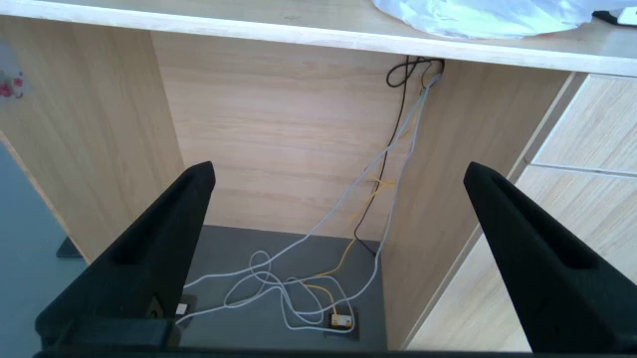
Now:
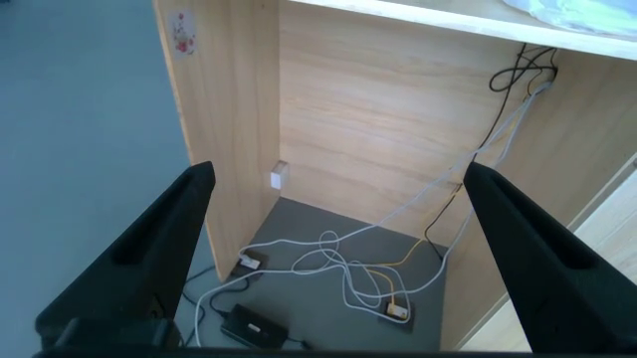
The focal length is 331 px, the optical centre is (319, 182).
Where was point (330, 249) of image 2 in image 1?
[263, 271]
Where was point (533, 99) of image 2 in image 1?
[429, 92]
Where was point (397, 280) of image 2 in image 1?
[336, 289]
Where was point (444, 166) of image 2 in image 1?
[360, 166]
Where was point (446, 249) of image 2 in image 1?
[378, 244]
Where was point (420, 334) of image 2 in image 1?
[367, 339]
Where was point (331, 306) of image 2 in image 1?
[274, 334]
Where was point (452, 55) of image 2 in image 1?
[345, 56]
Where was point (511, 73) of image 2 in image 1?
[404, 68]
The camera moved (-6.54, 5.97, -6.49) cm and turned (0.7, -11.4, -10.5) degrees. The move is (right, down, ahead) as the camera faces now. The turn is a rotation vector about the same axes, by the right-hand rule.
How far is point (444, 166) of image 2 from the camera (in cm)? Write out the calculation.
Same point in image 1: (360, 166)
Lens distortion: small
Corrected for the turn = (360, 166) rotated by (-0.7, 11.4, 10.5) degrees = (431, 184)
Shift in y = 184 - 166 = 18 px
Pixels from centre = 184 - 182 = 2 px
Depth = (focal length * move down - pixels from centre * move ahead) / shift = (331 * 5.97 - 2 * (-6.49)) / 18 = (1976.07 - (-12.98)) / 18 = 1989.05 / 18 = 110.5 cm
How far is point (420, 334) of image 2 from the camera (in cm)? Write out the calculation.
Same point in image 1: (367, 339)
Lens distortion: small
Corrected for the turn = (367, 339) rotated by (-0.7, 11.4, 10.5) degrees = (405, 363)
Shift in y = 363 - 334 = 29 px
Pixels from centre = 363 - 182 = 181 px
Depth = (focal length * move down - pixels from centre * move ahead) / shift = (331 * 5.97 - 181 * (-6.49)) / 29 = (1976.07 - (-1174.69)) / 29 = 3150.76 / 29 = 108.6 cm
